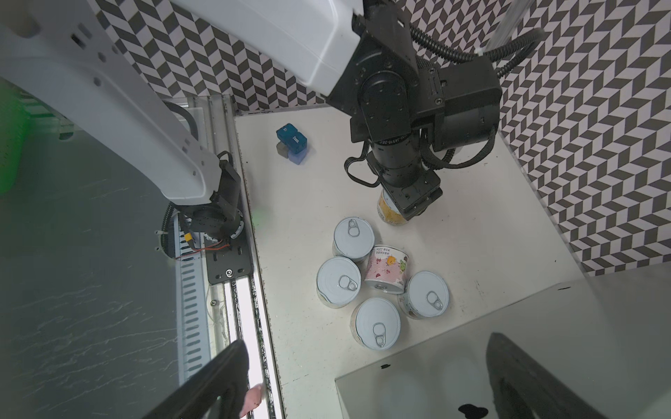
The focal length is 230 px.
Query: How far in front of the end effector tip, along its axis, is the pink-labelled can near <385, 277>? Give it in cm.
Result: 24.9 cm
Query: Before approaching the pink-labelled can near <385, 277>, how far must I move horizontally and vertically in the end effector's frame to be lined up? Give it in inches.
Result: Right 2.2 in, down 6.8 in
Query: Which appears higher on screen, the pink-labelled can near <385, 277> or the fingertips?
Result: The pink-labelled can near <385, 277>
